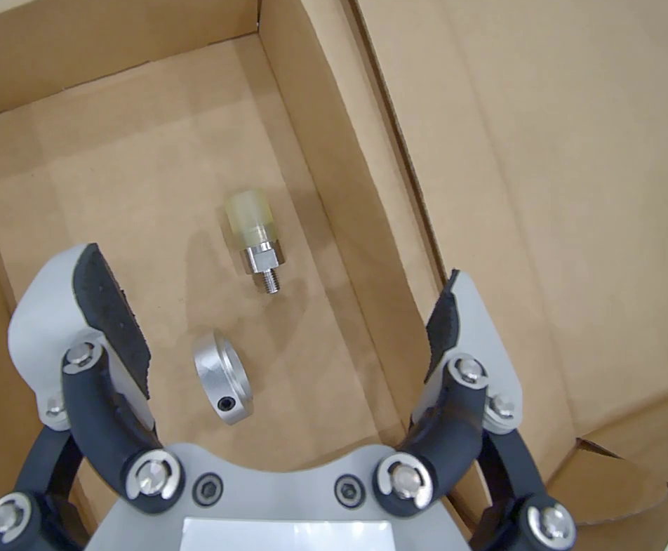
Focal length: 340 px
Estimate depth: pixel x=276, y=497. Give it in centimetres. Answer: I'd estimate 5.8 cm.
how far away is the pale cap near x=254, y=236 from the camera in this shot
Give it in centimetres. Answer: Roughly 18.3 cm from the viewpoint.
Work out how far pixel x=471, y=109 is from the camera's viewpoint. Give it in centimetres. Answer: 17.8 cm.
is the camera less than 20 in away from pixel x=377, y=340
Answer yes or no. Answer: yes
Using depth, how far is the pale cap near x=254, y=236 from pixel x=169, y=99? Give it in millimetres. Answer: approx 105 mm
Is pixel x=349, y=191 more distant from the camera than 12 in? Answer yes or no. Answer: no
